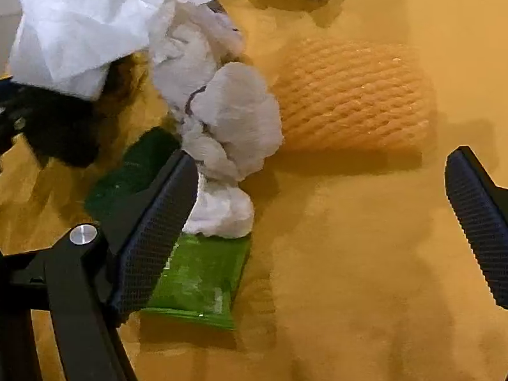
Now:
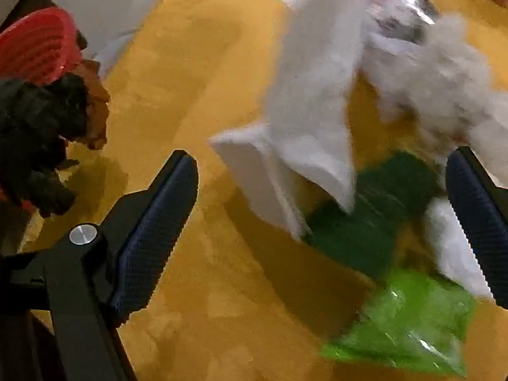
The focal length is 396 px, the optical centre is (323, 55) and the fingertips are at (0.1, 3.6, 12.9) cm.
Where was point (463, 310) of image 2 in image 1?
[224, 265]
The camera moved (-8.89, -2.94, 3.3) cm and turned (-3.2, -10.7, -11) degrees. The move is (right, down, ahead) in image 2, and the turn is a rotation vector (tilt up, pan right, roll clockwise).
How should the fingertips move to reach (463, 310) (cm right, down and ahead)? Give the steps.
Match in image 1: (224, 265)
Lens distortion: too large to triangulate
Depth ≈ 13.4 cm
Right of the camera ≈ 5.9 cm
Down from the camera ≈ 10.8 cm
From the fingertips = (right, down, depth) - fingertips = (5.9, 10.8, 13.4) - (0.1, 3.6, 12.9) = (5.8, 7.2, 0.5) cm
Between the fingers? no
